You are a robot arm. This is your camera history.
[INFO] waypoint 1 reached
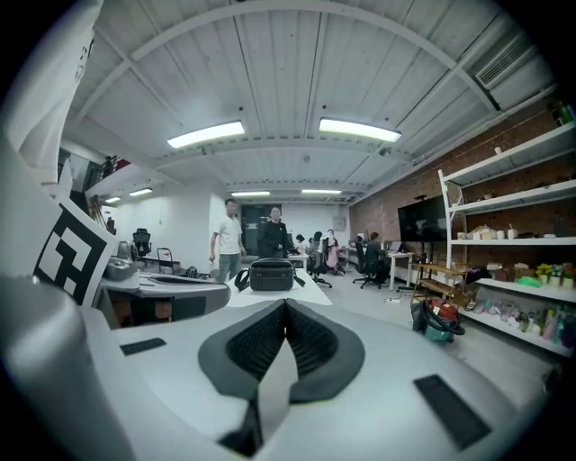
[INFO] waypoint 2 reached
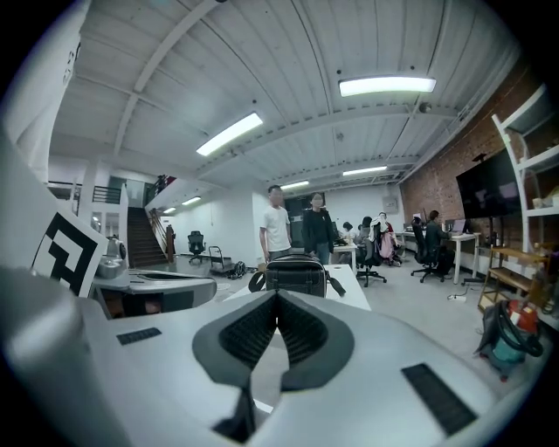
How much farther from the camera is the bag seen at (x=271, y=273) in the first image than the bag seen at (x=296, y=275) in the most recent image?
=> 0.24 m
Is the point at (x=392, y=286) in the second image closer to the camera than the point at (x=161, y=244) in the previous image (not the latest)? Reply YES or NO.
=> YES
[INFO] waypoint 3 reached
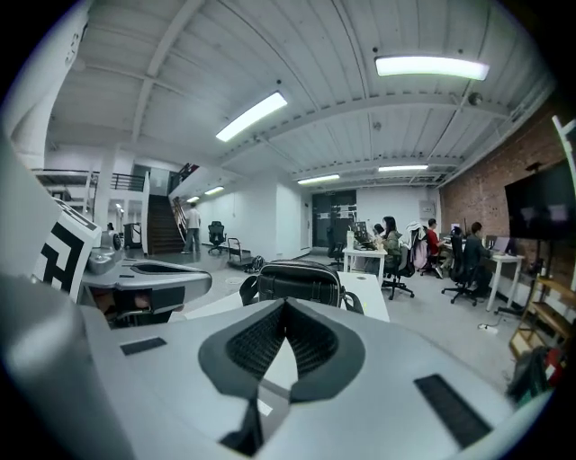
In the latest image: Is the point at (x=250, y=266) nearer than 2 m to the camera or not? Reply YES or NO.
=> NO
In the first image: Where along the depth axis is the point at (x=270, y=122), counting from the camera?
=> 1.76 m
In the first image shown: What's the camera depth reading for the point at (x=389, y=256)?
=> 2.32 m
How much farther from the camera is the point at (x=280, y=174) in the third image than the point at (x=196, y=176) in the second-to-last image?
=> 0.74 m
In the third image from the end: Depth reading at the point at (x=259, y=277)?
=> 0.71 m
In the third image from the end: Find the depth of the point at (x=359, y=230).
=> 4.76 m
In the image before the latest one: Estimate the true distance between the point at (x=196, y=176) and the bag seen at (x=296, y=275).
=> 3.71 m
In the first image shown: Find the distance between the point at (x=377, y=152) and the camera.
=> 2.06 m
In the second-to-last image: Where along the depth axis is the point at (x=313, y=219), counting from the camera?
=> 1.74 m
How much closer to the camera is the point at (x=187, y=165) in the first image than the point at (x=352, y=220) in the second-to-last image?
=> 1.70 m
